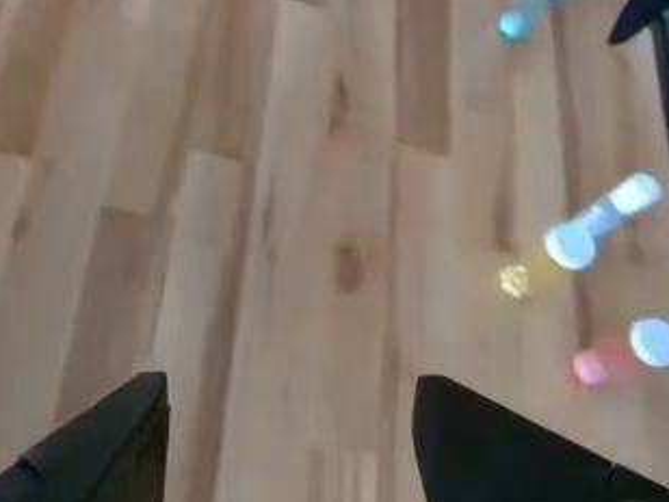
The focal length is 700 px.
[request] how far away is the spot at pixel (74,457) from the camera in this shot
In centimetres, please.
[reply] 7.1 centimetres
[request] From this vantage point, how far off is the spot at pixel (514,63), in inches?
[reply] 22.1 inches
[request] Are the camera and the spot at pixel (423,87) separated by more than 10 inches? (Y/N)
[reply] Y
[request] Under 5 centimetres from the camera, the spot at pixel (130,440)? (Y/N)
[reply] N
